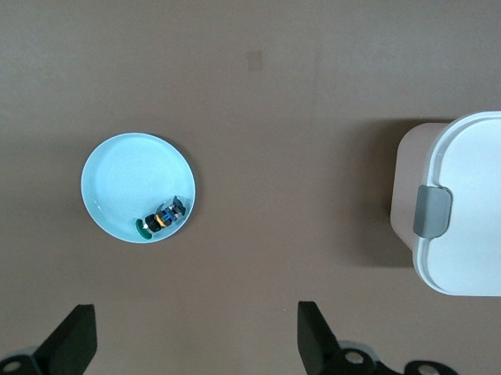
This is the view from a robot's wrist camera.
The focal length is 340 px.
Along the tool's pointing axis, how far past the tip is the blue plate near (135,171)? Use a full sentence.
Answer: Along the tool axis, the blue plate near (135,171) sits beyond the tool tip by 15.8 in.
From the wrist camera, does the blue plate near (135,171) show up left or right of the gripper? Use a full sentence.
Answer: Horizontally, the blue plate near (135,171) is offset from the gripper to the left.
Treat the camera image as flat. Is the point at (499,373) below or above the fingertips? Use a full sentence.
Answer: In the camera image, the point at (499,373) is below the fingertips.
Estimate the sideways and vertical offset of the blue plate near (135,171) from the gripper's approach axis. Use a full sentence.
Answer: Aligning the claw with the blue plate near (135,171) in the gripper's frame takes 5.1 in to the left and 1.6 in up.
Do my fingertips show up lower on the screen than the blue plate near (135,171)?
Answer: Yes.
